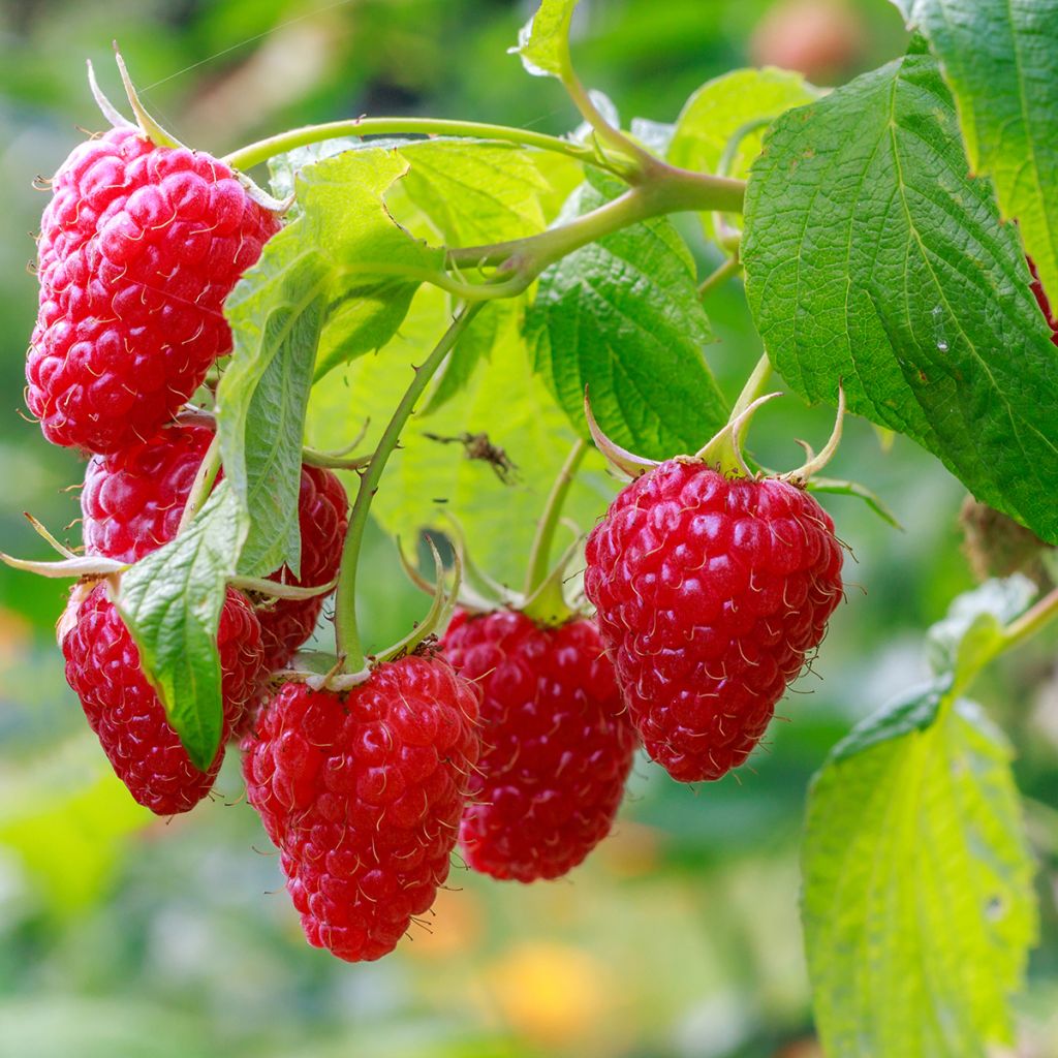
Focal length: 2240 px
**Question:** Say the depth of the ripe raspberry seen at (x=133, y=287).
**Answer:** 17 cm

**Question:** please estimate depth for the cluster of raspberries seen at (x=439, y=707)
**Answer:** 18 cm

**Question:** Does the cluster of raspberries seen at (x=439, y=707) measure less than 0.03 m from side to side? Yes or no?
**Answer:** no

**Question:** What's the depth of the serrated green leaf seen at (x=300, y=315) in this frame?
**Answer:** 17 cm

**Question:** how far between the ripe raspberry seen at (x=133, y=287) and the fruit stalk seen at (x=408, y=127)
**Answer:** 3 cm

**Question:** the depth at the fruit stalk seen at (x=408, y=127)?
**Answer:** 18 cm

